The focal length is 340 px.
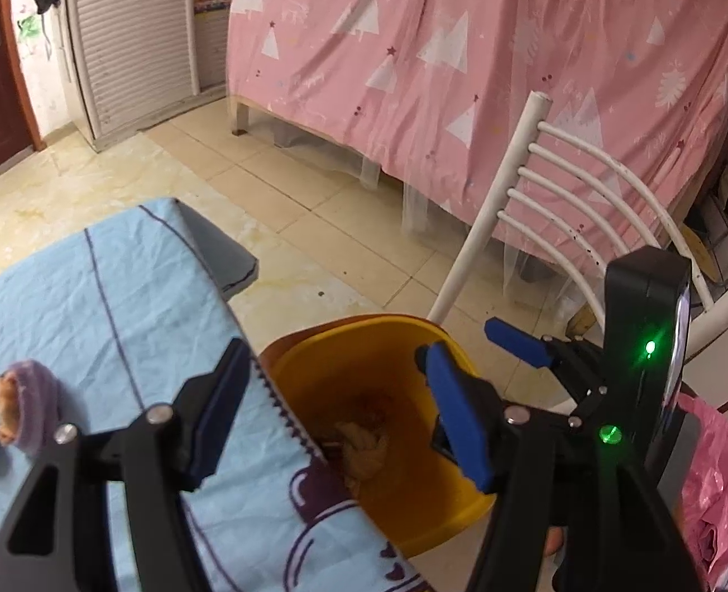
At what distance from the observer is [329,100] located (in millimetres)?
1198

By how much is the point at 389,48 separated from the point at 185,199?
1048 millimetres

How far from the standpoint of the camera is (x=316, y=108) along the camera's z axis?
4.095ft

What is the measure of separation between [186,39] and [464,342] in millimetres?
2194

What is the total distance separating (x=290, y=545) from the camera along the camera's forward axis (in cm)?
13.2

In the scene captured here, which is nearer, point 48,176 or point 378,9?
point 378,9

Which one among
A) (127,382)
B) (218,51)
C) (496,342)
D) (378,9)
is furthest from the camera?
(218,51)

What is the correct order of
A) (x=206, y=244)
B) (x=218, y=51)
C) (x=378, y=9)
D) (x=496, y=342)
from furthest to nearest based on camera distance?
(x=218, y=51) > (x=378, y=9) > (x=206, y=244) > (x=496, y=342)

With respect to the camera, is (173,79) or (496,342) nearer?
(496,342)

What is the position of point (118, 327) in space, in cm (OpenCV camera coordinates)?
(-15.7, 2.4, 18.1)

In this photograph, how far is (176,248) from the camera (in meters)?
0.225

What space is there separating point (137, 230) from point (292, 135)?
1.611 m

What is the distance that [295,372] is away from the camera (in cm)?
33.4

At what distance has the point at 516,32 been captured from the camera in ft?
2.483

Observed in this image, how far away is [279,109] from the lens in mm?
1348

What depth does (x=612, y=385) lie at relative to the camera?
9.8 cm

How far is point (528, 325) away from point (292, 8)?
5.195 feet

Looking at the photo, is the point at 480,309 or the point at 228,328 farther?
the point at 480,309

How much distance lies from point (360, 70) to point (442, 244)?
762mm

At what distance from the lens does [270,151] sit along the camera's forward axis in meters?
1.598

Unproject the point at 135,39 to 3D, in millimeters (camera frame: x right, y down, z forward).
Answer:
(-1229, -1380, 1162)

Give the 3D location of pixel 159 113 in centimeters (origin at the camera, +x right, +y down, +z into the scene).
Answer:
(-125.3, -111.3, 162.8)

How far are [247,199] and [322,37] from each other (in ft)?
2.467
